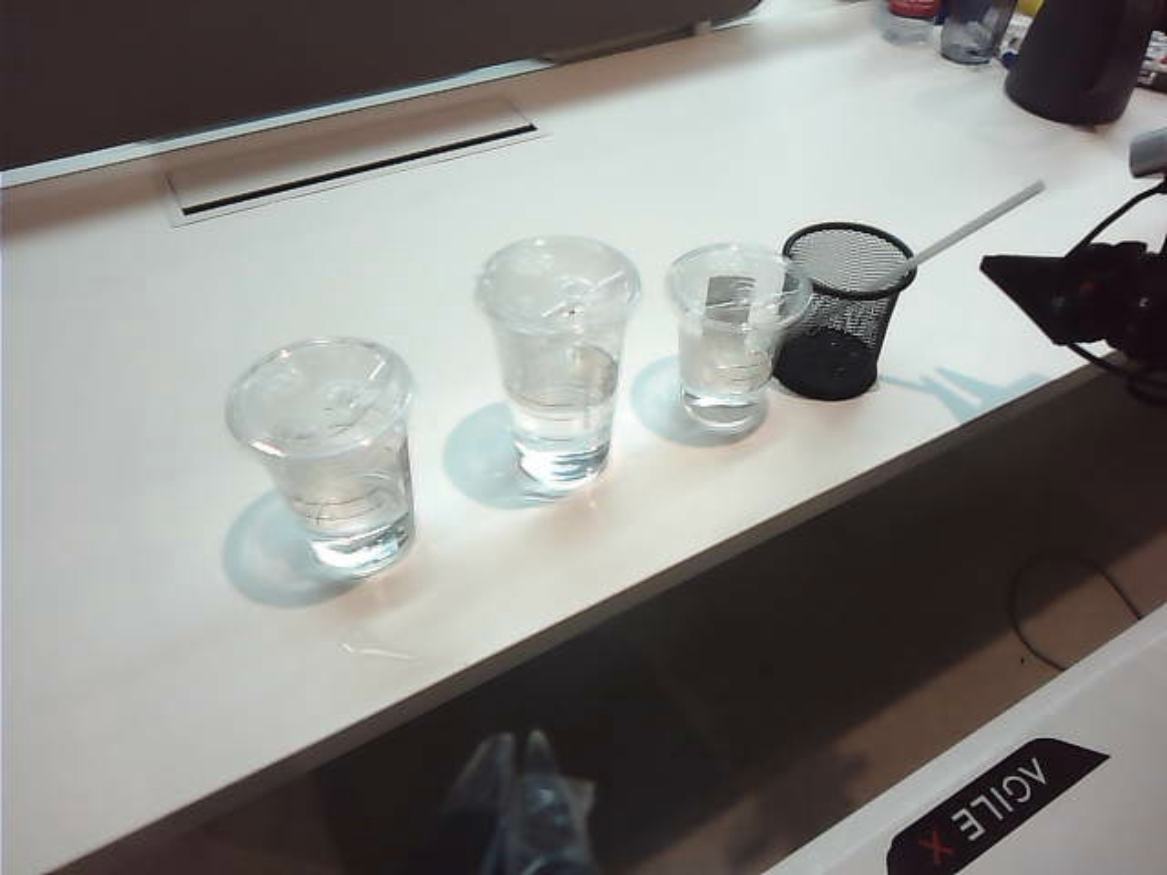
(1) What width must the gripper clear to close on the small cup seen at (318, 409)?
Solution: Approximately 7.9 centimetres.
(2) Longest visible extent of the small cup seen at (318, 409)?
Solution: 13.5 centimetres or so.
